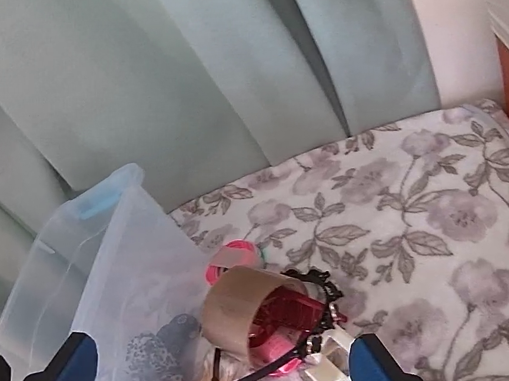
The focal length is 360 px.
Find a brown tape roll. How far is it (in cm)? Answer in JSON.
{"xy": [234, 300], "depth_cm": 28.9}
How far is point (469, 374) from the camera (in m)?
0.211
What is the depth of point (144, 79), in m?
0.376
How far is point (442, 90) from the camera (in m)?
0.364
